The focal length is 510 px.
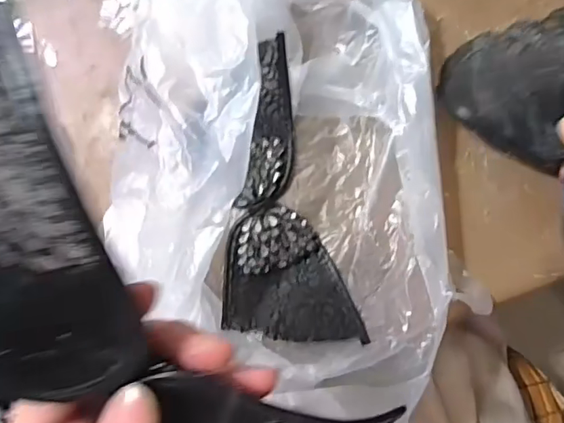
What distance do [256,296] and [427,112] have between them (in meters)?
0.167

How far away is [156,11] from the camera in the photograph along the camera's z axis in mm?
281

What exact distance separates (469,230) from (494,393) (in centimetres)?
22.1

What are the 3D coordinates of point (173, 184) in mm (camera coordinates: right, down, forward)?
(-59, -14, 274)

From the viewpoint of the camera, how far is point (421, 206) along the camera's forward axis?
0.303 meters

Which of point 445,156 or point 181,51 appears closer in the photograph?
point 181,51

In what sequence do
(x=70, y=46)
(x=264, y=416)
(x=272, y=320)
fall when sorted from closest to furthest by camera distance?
(x=264, y=416), (x=272, y=320), (x=70, y=46)

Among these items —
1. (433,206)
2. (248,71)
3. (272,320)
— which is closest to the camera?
(248,71)

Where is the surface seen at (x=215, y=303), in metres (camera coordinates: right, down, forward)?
(-0.045, 0.063, 0.345)

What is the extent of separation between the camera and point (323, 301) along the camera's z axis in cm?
34.7

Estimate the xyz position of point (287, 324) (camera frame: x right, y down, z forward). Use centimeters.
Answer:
(0.4, 7.7, 34.4)

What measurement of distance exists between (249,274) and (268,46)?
0.156m

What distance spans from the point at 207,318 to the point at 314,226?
0.097 meters

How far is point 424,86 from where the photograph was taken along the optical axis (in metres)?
0.300

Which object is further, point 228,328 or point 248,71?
point 228,328

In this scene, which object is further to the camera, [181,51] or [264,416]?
[181,51]

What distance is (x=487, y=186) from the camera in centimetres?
35.4

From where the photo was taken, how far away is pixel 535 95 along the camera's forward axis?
1.029ft

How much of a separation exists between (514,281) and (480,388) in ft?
0.582

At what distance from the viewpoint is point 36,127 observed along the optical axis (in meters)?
0.128

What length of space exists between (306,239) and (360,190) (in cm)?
5.2

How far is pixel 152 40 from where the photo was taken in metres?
0.279

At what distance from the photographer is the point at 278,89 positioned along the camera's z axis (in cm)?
35.1
